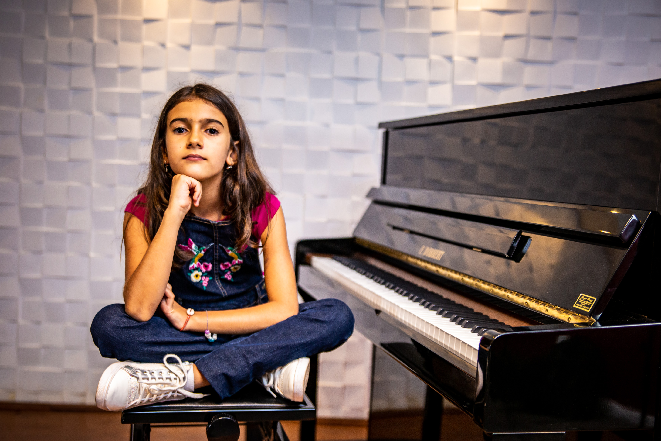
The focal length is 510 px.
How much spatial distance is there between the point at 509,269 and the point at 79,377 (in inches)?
88.5

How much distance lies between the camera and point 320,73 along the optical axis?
2500mm

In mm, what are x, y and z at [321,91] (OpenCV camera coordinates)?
(-44, -635, 2506)

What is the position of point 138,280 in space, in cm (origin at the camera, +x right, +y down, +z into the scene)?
(-47, 15, 124)

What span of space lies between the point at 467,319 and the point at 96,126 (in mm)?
2074

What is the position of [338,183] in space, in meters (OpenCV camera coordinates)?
(0.04, -0.19, 2.56)

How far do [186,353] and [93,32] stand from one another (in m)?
1.89

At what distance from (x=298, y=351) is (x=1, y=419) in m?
2.03

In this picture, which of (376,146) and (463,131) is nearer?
(463,131)

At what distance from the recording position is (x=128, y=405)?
1.05m

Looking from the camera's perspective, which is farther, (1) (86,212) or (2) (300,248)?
(1) (86,212)

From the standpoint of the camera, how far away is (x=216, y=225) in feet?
4.85

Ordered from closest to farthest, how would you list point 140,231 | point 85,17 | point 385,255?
point 140,231 → point 385,255 → point 85,17

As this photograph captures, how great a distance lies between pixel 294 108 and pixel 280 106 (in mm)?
70

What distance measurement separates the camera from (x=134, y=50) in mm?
2443

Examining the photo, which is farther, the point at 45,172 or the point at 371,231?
the point at 45,172

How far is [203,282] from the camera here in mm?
1447

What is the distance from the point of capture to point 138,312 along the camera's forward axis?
1.21m

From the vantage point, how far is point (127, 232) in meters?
1.40

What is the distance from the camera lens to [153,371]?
1.10 m

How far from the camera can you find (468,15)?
2.51 metres

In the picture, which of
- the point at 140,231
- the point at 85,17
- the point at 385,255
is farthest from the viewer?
the point at 85,17

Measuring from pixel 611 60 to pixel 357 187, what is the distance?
4.65ft
